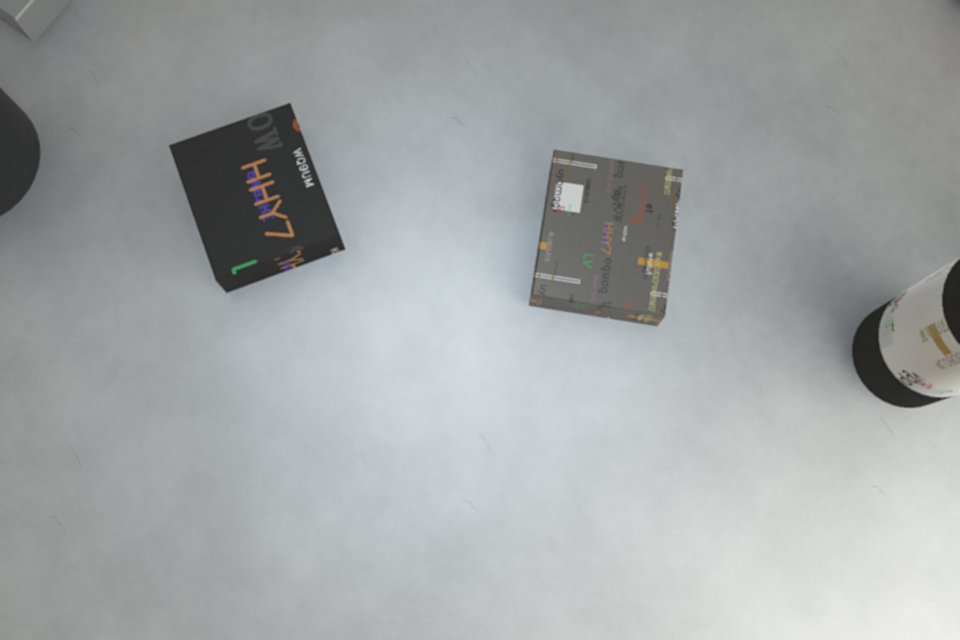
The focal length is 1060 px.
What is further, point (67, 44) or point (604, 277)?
point (67, 44)

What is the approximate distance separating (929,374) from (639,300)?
14.9 centimetres

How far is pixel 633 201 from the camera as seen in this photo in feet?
1.917

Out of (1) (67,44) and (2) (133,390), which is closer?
(2) (133,390)

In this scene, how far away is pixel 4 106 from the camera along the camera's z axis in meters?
0.568

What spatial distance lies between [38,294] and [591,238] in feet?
1.020

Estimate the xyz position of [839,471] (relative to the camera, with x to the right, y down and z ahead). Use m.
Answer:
(0.196, 0.083, 0.578)

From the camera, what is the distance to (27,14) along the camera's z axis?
60.8cm

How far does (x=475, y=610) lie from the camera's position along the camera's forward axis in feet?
1.833

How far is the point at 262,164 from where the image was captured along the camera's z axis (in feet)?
1.914

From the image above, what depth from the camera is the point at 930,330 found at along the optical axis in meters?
0.495

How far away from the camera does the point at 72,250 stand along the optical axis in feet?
1.969

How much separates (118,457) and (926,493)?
0.440 meters

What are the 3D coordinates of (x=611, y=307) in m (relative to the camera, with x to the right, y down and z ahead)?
(0.071, -0.007, 0.571)

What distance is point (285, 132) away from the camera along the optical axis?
58.8 centimetres

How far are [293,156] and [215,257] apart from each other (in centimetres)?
7.1

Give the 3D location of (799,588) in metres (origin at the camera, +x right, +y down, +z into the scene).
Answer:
(0.170, 0.143, 0.563)

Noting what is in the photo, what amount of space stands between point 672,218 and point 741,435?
125 mm

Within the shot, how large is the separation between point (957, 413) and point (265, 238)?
393mm

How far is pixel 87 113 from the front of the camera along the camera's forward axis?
2.031ft
